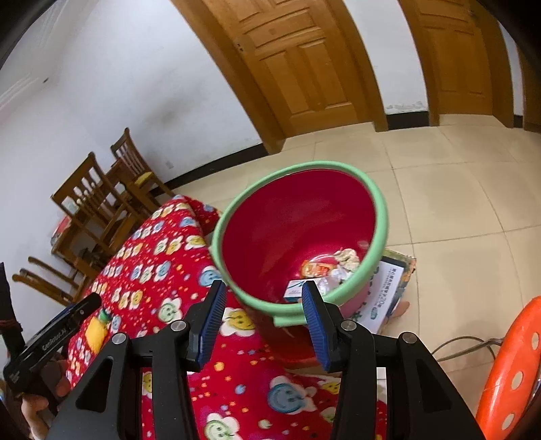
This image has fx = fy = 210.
(1) Quick one: depth of point (410, 310)?
Solution: 20.9 inches.
(2) Estimate depth: point (224, 326).
Solution: 7.1 inches.
(3) For point (410, 179) and point (265, 352), which is farther from the camera?
Solution: Point (410, 179).
(4) distance camera point (169, 65)
Solution: 44.4 inches.
(5) Depth to point (209, 117), please.
Solution: 59.2 inches.
